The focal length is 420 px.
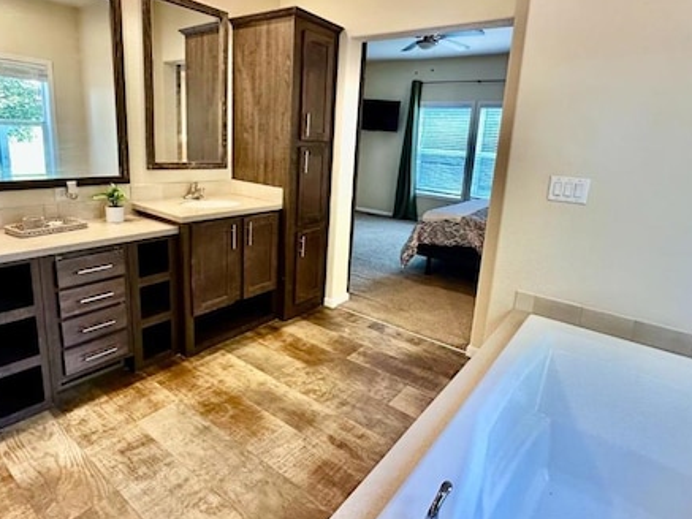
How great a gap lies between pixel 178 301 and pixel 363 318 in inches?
54.7

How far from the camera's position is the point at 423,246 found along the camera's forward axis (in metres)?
4.23

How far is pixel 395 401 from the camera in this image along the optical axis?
2.30 m

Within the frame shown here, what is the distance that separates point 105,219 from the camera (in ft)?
7.91

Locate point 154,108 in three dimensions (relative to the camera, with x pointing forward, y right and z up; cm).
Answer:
(253, -123, 97)

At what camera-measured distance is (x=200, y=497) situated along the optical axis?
5.39 ft

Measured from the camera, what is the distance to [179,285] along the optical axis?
2448 millimetres

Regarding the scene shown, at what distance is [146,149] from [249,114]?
0.77 meters

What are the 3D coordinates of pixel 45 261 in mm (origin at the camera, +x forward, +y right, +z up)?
(1847, -1367, -5)

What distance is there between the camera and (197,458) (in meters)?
1.82

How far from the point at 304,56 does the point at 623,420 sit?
2.58 meters

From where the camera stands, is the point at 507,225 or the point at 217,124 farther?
the point at 217,124

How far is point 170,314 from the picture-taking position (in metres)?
2.45

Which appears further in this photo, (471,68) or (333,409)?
(471,68)

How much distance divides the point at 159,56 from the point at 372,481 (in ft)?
8.56

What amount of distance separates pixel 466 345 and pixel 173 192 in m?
2.27

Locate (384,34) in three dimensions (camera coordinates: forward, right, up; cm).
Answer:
(277, 26, 158)

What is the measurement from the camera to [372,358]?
2697 mm

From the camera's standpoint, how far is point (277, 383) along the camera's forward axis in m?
2.36

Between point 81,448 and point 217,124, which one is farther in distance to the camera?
point 217,124

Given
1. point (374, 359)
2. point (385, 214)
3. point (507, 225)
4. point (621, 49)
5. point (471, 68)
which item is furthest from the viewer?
point (385, 214)

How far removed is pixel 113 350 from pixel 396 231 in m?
4.70

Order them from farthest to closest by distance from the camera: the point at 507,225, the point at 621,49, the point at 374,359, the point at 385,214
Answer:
the point at 385,214 > the point at 374,359 > the point at 507,225 > the point at 621,49
